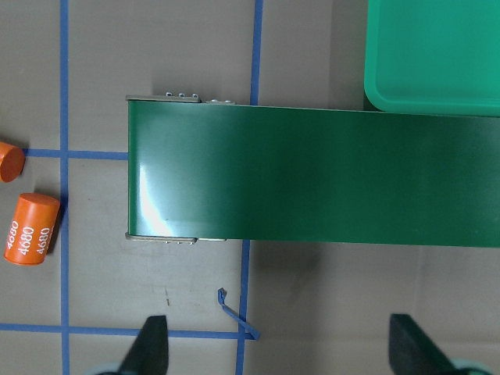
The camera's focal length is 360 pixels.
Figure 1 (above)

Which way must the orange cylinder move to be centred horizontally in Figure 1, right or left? right
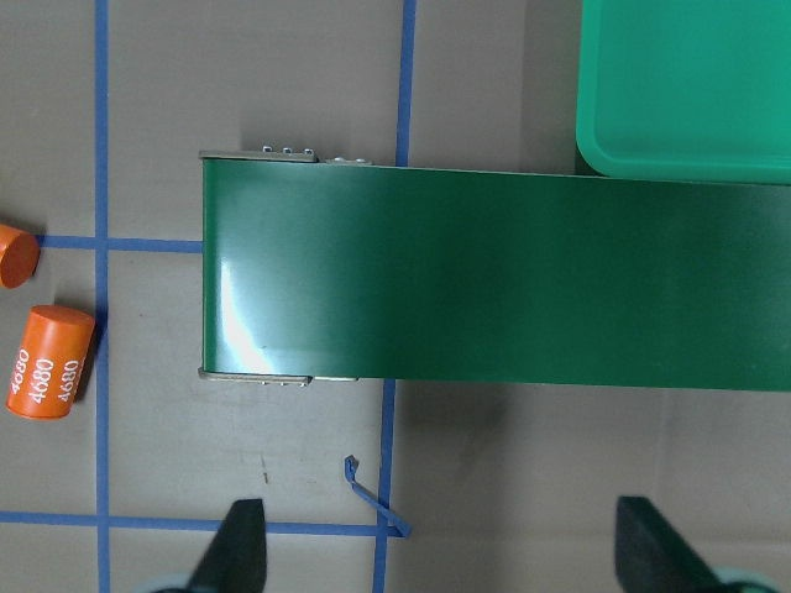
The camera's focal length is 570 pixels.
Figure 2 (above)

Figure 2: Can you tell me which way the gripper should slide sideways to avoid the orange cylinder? right
